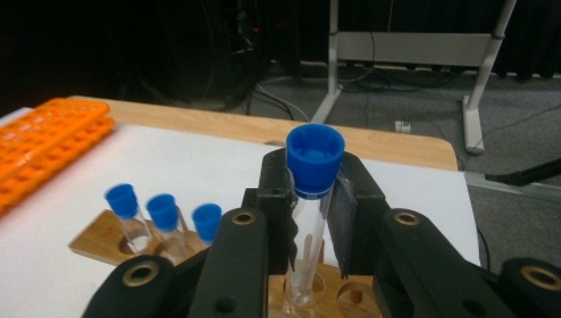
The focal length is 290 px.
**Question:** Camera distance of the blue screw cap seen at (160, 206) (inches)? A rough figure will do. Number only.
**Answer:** 6

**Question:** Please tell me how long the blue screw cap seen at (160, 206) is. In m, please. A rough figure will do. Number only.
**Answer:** 0.02

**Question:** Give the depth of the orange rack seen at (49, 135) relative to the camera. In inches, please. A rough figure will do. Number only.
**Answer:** 16

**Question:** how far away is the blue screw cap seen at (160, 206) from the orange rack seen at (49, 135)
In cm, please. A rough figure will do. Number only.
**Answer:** 35

